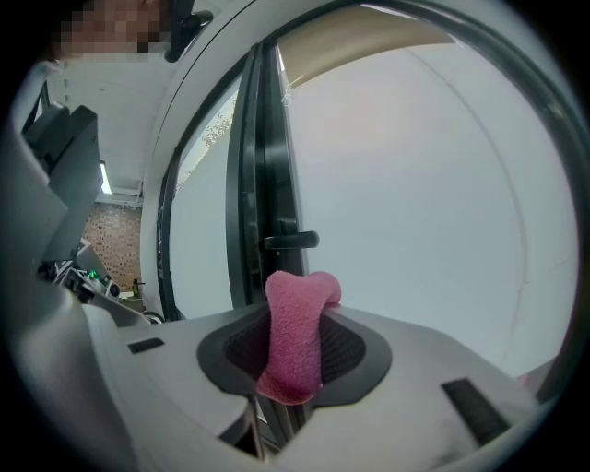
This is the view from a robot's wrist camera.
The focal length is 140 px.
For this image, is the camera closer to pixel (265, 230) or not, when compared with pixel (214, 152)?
yes

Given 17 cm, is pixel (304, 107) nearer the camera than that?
no

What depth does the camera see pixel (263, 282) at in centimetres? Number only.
28.6

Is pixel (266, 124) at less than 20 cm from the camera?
no

